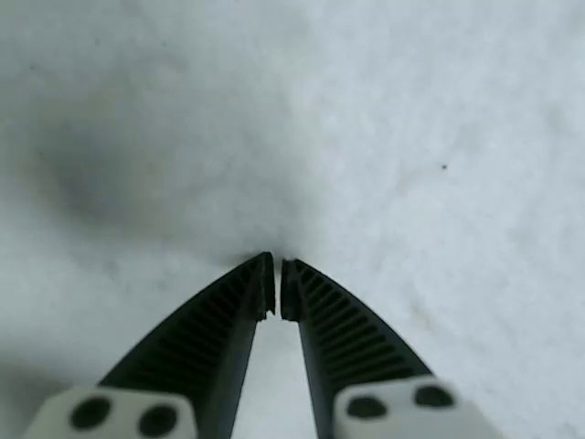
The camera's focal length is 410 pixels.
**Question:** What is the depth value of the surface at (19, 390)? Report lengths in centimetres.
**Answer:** 15.2 cm

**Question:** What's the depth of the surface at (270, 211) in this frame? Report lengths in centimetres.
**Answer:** 11.2 cm

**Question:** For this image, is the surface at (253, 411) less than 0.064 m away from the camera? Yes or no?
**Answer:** no

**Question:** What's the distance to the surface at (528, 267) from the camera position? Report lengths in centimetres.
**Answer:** 11.7 cm

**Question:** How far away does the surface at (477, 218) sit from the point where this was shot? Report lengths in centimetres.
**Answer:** 11.1 cm

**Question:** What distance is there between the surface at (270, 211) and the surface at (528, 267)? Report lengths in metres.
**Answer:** 0.075 m

